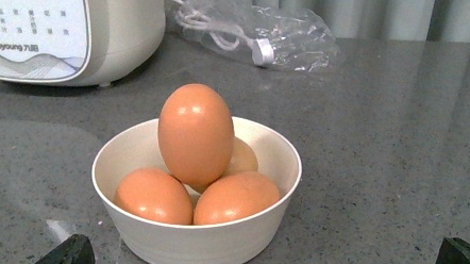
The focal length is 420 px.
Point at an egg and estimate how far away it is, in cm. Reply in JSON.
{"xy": [150, 193], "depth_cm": 22.8}
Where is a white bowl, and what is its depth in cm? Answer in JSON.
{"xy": [216, 248], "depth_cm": 20.9}
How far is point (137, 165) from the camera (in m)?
0.28
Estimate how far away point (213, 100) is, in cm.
23.1
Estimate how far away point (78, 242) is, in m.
0.09
